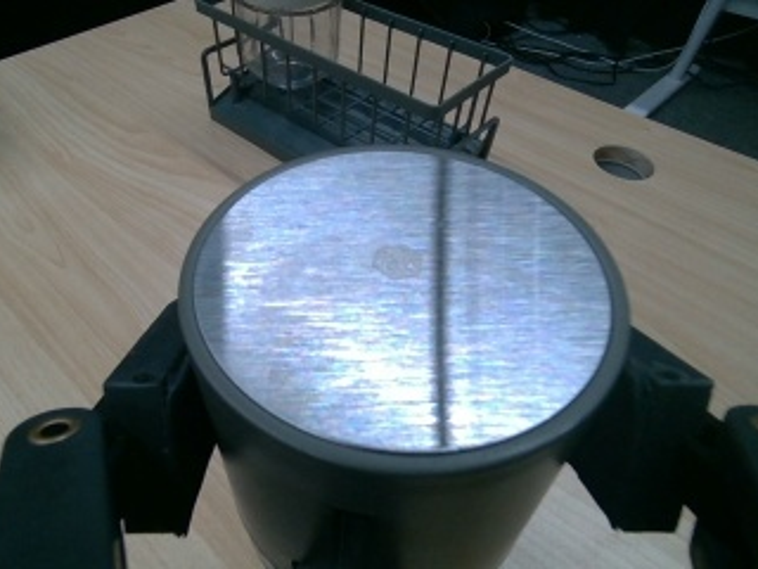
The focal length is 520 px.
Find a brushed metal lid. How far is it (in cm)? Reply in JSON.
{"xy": [401, 288], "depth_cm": 7.0}
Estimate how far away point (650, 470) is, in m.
0.07
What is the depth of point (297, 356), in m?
0.06
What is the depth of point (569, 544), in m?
0.24
